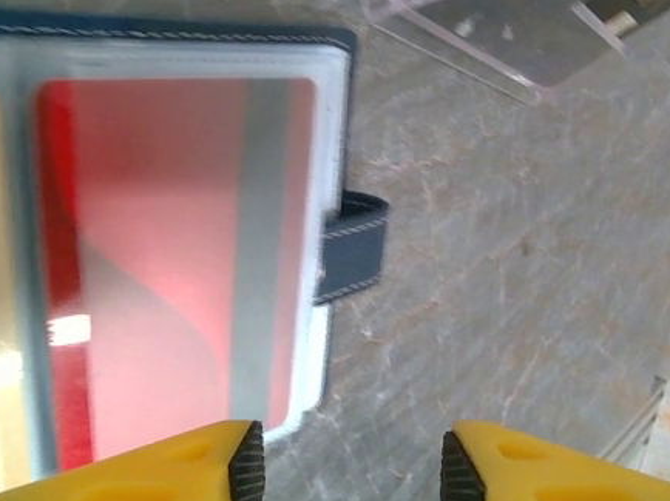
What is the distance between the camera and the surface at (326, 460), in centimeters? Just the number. 20.3
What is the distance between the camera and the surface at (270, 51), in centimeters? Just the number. 11.8
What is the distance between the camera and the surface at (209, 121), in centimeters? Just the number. 11.1
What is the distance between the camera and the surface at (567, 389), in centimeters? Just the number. 37.8
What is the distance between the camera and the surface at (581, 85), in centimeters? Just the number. 25.0
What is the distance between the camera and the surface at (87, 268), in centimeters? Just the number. 10.5
